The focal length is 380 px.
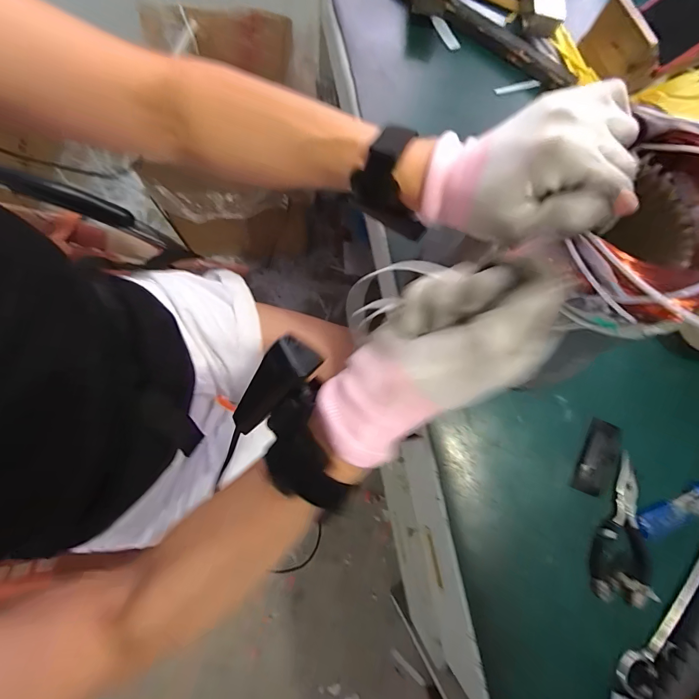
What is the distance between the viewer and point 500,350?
17.4 cm

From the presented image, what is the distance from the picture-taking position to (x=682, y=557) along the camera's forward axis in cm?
33.7

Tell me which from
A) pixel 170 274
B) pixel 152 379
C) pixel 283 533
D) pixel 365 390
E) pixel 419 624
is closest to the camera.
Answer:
pixel 365 390

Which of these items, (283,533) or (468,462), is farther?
(468,462)

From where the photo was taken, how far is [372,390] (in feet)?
0.612

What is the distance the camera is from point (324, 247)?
115.8cm

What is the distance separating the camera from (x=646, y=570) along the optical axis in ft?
1.089

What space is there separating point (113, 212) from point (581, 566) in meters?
0.678

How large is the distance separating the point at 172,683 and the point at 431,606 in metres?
0.640

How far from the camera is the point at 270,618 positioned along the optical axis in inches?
37.90

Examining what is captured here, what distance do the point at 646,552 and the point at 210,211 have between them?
33.38 inches

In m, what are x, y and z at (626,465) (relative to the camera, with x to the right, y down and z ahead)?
(0.262, 0.110, 0.357)

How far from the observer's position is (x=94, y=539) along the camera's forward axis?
1.334 feet

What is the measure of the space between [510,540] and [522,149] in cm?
31.9

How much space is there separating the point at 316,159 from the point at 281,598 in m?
1.085

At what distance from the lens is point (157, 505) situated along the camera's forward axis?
45.4cm

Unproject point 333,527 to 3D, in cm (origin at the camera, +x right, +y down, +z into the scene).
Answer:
(-4.4, 49.8, 105.4)

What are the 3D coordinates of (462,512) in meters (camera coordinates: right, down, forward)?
(0.104, 0.149, 0.347)

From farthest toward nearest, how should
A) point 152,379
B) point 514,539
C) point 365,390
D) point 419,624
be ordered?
point 419,624 → point 152,379 → point 514,539 → point 365,390

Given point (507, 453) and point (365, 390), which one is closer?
point (365, 390)

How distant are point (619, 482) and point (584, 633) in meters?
0.133

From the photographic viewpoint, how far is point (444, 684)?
1.888 ft

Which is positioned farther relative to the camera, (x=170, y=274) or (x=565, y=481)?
(x=170, y=274)
